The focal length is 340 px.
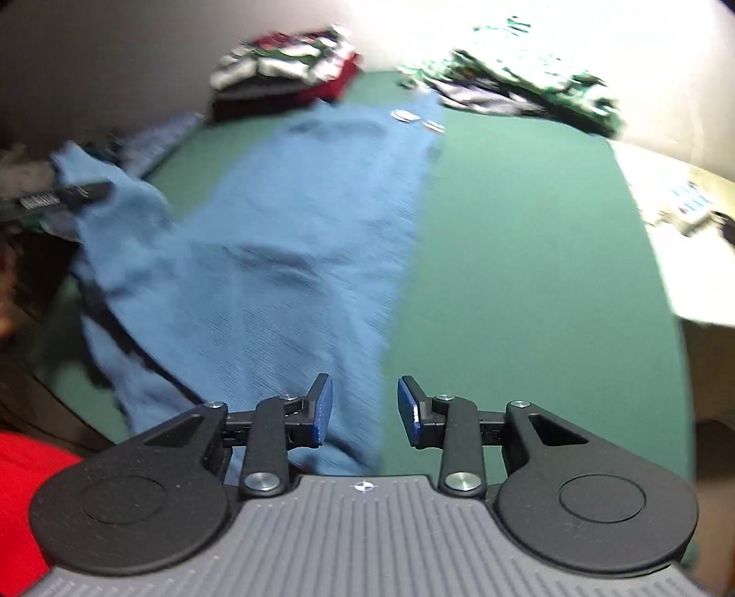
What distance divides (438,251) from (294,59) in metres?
0.44

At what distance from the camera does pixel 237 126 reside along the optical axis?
0.50 meters

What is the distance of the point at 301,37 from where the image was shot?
481 millimetres

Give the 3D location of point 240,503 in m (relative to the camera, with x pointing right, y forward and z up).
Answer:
(-0.022, 0.050, -0.036)

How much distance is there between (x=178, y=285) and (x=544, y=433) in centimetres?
28.8

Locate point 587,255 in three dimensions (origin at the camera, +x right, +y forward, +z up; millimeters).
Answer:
(185, 239, 35)

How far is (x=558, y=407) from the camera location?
0.18 meters

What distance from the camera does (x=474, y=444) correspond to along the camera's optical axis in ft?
0.23

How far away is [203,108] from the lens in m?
0.72

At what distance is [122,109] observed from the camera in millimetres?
809

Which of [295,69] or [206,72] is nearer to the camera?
[295,69]

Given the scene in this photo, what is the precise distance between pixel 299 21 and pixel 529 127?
1.860 ft

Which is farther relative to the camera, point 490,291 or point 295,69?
point 295,69

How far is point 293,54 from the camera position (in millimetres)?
449

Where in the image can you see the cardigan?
(294, 239)

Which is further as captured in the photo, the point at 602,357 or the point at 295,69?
the point at 295,69

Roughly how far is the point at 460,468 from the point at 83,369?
36.0 cm

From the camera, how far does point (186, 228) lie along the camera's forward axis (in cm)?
32.9
